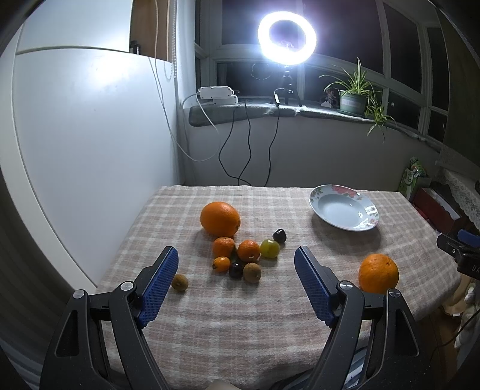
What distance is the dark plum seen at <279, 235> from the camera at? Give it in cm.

approx. 32.5 centimeters

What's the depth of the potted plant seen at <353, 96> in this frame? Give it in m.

approx. 0.609 meters

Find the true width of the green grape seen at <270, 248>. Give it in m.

approx. 0.033 meters

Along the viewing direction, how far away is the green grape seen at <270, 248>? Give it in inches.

approx. 11.5 inches

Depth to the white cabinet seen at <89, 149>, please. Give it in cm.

approx. 24.0 centimeters

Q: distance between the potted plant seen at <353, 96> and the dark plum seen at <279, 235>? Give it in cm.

approx. 74.5 centimeters

